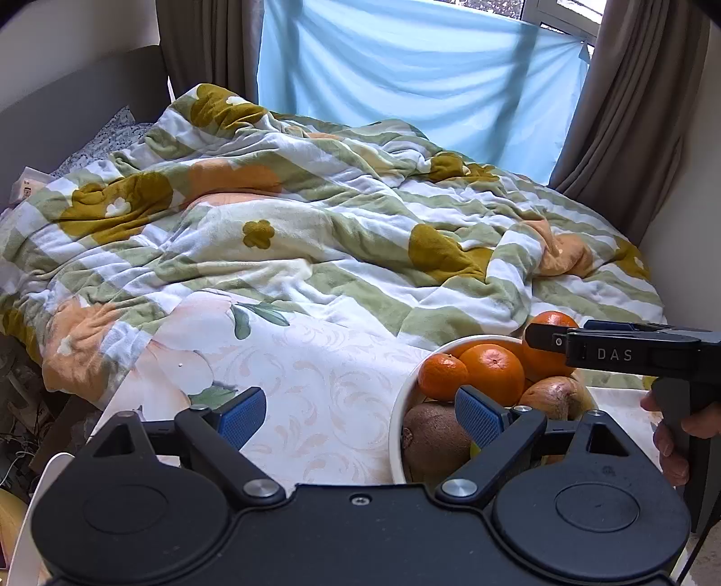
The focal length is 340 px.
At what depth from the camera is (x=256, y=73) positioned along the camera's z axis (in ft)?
3.401

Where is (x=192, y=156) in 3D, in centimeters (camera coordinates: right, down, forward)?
(-45.9, -43.3, 76.4)

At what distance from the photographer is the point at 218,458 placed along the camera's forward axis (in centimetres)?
7.1

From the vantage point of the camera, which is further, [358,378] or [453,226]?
[453,226]

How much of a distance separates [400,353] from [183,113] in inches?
37.60

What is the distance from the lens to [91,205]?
602 millimetres

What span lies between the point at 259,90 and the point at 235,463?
1.535m

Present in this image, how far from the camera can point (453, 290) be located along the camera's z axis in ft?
1.840

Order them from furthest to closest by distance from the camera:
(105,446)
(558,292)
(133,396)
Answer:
(558,292) > (133,396) > (105,446)

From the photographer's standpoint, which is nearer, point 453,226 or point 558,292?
point 558,292

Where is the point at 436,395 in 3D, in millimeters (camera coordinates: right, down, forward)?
(53, 56, 226)

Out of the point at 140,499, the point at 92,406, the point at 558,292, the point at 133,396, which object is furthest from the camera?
the point at 558,292

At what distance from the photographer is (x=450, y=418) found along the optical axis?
0.212m

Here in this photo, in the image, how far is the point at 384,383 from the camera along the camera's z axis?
278 mm

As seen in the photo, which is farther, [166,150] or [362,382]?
[166,150]

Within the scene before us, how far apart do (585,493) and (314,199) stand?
0.767 meters

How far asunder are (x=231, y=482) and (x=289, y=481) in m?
0.177

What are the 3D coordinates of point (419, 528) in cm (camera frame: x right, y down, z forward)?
(1.1, 3.8, 5.1)

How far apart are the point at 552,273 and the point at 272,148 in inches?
28.18

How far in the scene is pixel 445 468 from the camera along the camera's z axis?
0.202 meters

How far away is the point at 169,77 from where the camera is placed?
101.3 centimetres

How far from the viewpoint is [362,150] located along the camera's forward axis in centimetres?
85.3

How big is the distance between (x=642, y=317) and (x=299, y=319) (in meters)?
0.811
